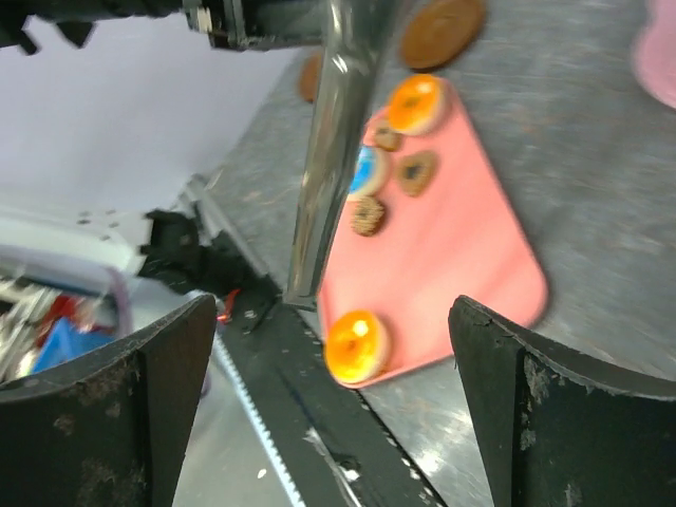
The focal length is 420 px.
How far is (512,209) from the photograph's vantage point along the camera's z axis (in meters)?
0.37

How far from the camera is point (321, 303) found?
1.518 ft

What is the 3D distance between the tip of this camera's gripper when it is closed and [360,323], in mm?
248

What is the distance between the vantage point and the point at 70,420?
6.8 centimetres

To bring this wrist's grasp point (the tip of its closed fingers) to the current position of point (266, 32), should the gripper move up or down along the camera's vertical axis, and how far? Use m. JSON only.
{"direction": "up", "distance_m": 0.139}

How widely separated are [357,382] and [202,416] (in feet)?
0.90

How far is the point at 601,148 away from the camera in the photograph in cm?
33.8

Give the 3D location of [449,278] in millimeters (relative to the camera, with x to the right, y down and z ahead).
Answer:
(105, 22, 385)

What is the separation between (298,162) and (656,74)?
0.42 metres

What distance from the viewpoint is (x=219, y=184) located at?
0.73m

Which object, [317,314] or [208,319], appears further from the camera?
[317,314]

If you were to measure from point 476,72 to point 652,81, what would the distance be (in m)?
0.18

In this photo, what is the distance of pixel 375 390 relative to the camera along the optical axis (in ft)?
1.31

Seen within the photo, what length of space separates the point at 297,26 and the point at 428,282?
0.836ft

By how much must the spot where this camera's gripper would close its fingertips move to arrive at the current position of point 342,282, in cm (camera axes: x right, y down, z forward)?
(0.9, 1.3, 31.7)

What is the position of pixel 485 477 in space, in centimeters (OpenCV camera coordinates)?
(11.4, 17.0, 31.3)

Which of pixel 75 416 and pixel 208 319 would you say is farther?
pixel 208 319

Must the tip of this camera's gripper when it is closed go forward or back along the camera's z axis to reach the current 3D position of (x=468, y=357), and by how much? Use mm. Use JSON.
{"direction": "back", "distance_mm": 21}

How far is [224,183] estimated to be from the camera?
724mm

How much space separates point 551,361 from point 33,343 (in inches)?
51.00

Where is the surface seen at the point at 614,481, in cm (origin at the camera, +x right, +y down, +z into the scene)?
(4.5, 3.6, 6.6)

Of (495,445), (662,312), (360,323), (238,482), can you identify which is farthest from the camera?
(238,482)

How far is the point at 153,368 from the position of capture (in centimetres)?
10.0

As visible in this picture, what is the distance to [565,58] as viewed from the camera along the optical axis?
38.5cm

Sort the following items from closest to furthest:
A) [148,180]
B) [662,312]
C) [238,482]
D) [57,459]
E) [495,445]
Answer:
[57,459] < [495,445] < [662,312] < [238,482] < [148,180]

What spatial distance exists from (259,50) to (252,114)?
610 millimetres

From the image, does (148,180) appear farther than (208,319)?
Yes
